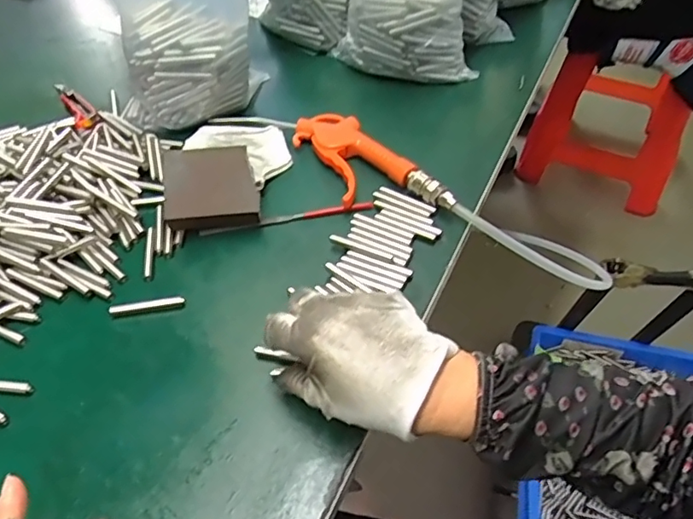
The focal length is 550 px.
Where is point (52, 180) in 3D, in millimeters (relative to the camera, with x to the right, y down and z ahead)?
(-280, -76, 514)

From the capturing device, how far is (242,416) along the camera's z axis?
1.254ft

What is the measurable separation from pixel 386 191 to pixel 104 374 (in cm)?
29.2

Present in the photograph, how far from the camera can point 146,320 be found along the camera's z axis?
43.4 centimetres

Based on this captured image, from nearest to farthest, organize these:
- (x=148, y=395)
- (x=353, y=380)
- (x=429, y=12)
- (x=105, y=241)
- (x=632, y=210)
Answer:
(x=353, y=380) < (x=148, y=395) < (x=105, y=241) < (x=429, y=12) < (x=632, y=210)

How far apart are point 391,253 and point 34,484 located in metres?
0.307

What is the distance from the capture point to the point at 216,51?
0.547 meters

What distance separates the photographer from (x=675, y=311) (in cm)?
104.6

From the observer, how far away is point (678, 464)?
31.5 centimetres

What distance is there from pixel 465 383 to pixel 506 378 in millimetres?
24

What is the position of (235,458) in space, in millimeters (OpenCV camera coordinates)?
(-73, 132, 361)

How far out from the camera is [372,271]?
46.0 centimetres

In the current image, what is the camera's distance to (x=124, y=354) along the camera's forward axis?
1.356 ft

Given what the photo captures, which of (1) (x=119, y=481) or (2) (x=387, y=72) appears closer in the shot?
(1) (x=119, y=481)

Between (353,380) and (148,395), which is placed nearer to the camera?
(353,380)

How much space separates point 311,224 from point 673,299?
0.831m

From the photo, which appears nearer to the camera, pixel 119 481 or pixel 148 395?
pixel 119 481

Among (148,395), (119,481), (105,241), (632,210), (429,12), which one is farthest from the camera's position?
(632,210)

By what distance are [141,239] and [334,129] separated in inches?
8.94

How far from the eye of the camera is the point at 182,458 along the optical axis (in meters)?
0.361

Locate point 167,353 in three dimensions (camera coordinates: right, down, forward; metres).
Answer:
(-0.137, 0.072, 0.415)

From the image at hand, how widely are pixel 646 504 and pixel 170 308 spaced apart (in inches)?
13.98

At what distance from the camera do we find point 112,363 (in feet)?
1.337
